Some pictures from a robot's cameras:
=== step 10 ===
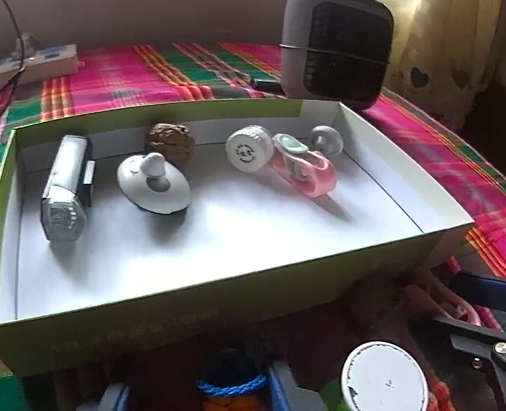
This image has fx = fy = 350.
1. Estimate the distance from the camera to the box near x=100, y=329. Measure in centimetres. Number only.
9.7
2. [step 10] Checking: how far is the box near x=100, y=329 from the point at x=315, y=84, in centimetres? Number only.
30.2
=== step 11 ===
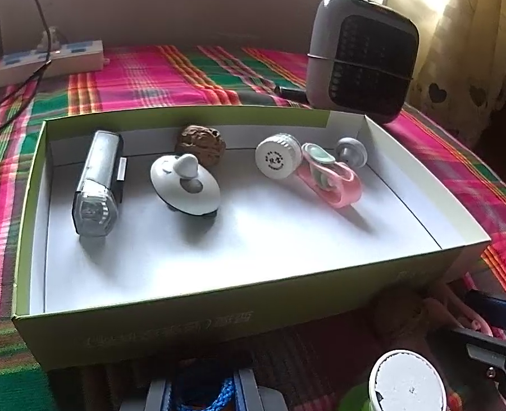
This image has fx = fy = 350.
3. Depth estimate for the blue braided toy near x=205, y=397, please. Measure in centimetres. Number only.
10.2
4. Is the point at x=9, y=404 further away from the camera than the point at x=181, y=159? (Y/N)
N
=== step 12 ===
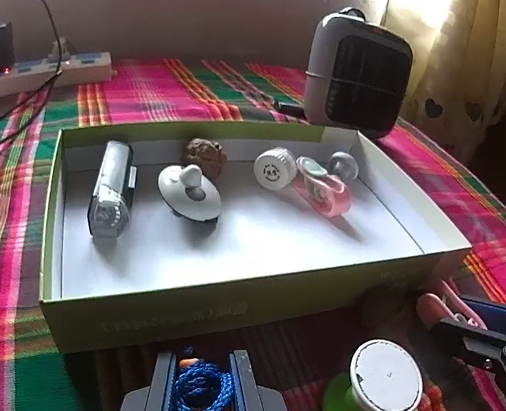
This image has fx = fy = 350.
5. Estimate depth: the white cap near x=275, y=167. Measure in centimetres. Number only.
23.6
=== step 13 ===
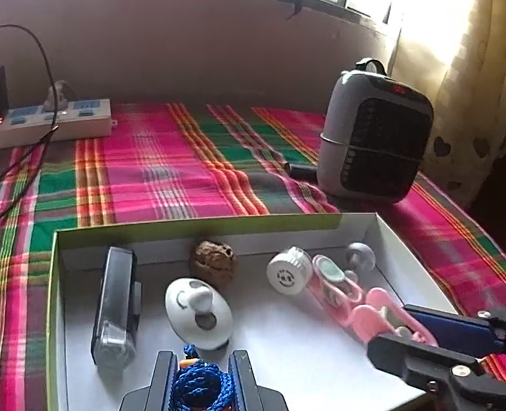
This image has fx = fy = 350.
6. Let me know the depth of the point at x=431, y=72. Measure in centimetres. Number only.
67.5
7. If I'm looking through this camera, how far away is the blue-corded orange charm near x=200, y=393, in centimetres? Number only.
9.7
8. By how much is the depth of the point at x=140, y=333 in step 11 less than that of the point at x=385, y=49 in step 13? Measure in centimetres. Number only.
58.4
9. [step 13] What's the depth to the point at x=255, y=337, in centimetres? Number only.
18.9
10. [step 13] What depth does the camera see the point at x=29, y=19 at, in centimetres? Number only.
38.2
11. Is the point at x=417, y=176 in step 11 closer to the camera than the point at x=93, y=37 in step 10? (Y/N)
Y
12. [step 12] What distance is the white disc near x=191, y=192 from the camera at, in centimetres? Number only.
19.5
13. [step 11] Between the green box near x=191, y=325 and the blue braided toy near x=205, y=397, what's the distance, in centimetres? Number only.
2.6
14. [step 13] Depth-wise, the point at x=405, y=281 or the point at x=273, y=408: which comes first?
point at x=273, y=408
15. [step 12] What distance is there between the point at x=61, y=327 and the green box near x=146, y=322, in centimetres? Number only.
3.3
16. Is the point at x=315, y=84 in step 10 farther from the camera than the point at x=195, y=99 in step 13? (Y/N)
N
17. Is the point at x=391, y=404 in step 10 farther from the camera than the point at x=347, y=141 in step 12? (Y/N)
N
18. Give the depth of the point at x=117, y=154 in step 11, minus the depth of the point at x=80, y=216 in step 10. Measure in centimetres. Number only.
3.2
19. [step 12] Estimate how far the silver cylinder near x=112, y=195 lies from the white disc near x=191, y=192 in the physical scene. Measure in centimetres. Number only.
4.6
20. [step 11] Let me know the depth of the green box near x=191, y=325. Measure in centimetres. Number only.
11.1
